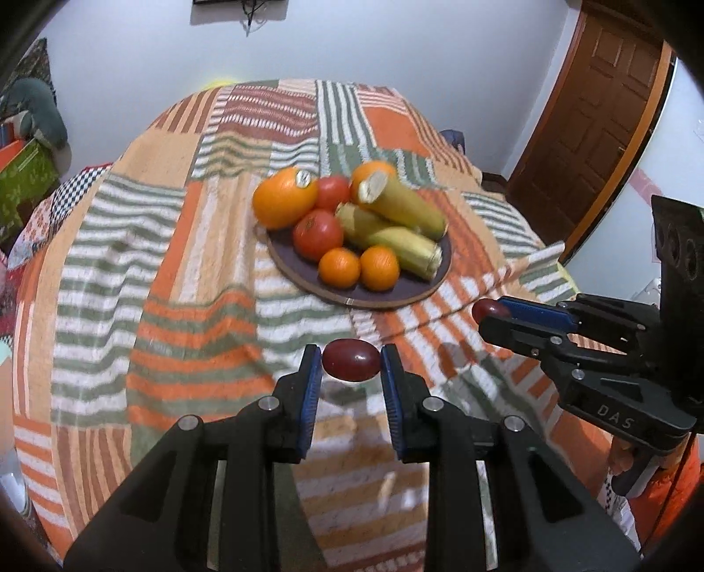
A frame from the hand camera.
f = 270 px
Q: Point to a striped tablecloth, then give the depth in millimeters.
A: <132, 273>, 191 millimeters
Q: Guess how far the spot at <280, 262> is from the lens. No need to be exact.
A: 231 millimeters.
